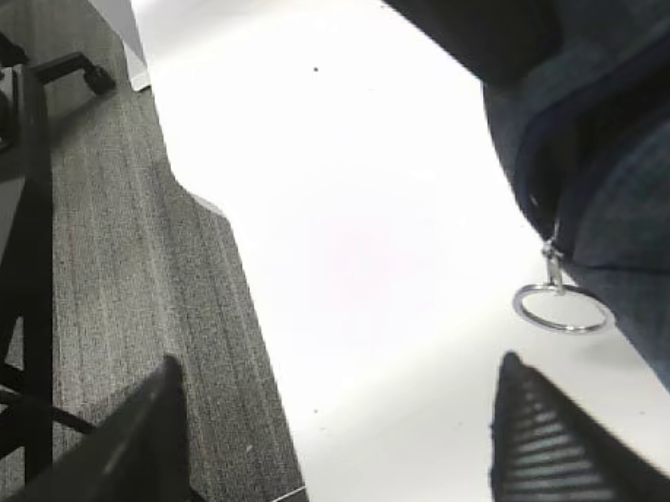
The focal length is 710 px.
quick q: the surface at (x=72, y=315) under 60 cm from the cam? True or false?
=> False
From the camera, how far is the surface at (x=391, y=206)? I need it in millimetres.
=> Approximately 350 mm
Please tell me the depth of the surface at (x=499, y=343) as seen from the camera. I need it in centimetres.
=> Approximately 29 cm
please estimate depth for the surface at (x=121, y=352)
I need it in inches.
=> Approximately 57 in
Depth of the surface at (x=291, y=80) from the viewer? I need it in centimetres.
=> Approximately 44 cm
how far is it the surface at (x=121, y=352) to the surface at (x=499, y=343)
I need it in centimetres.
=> Approximately 128 cm
